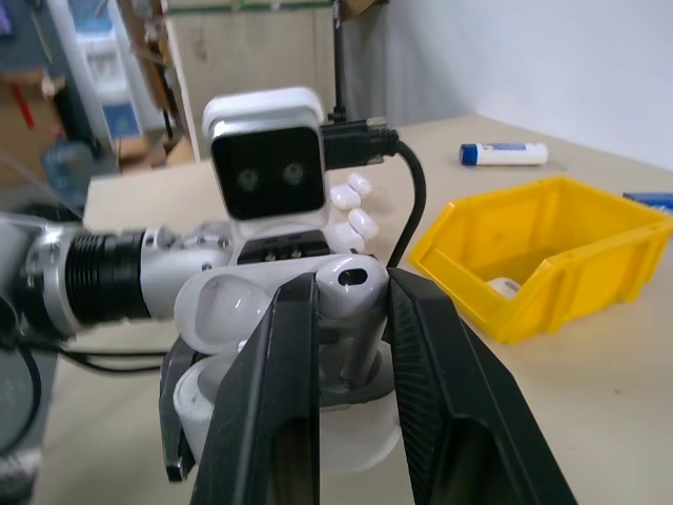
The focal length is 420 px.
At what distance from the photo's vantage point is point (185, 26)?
108.5cm

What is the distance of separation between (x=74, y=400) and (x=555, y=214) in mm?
459

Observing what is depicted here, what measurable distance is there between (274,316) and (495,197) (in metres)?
0.358

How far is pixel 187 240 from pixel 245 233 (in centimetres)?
8.9

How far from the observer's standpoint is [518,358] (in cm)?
31.6

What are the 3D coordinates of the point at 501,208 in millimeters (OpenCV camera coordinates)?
(160, -38, 396)

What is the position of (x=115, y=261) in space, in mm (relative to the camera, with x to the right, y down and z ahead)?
(-122, 7, 233)

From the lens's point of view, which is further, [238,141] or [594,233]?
[594,233]

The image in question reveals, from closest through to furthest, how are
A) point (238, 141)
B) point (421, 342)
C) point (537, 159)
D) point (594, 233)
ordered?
point (421, 342)
point (238, 141)
point (594, 233)
point (537, 159)

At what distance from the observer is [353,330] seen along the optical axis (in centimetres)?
9.9

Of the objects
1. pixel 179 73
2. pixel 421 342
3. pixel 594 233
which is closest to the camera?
pixel 421 342

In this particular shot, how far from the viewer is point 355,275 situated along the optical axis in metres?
0.097

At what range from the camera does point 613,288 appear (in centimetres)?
34.3

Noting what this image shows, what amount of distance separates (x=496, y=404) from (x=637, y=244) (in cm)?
33.9

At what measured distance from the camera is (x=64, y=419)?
0.289m

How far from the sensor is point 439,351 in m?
0.066

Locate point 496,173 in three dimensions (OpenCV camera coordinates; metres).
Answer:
(0.254, -0.118, 0.646)

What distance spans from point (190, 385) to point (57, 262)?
0.545 feet

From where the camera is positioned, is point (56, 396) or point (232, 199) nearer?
point (232, 199)

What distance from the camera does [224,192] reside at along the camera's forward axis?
0.166 metres

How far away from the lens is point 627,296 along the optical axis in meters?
0.350

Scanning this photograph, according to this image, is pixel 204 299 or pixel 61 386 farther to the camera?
pixel 61 386

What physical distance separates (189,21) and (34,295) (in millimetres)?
1079
